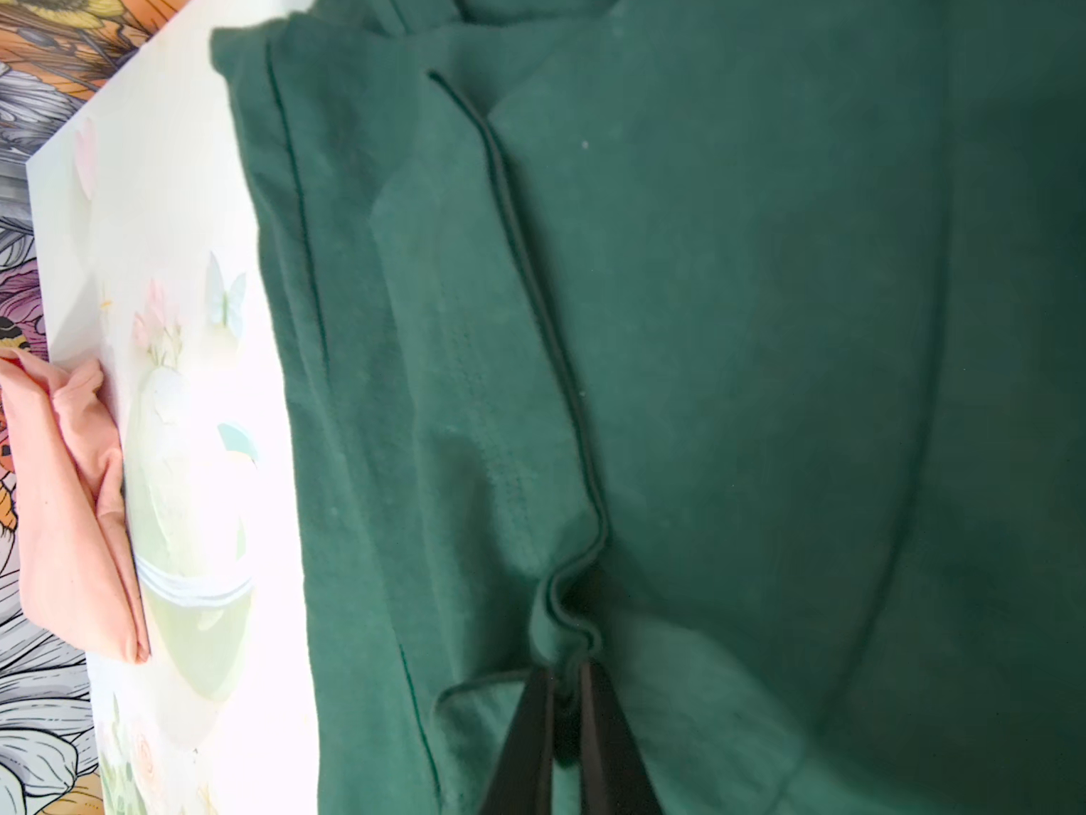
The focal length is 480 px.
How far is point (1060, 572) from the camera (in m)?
0.07
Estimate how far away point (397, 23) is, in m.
0.12
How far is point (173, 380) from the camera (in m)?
0.29
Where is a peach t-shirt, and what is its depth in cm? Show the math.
Location: (73, 522)
Endpoints: (48, 362), (89, 651)
Size in pixels = sqrt((89 - 48)**2 + (651 - 362)**2) = 292 px
Actual size ~ 21.4 cm
Distance from the camera = focal length * actual size / size in pixels = 480 * 21.4 / 292 = 35.2 cm
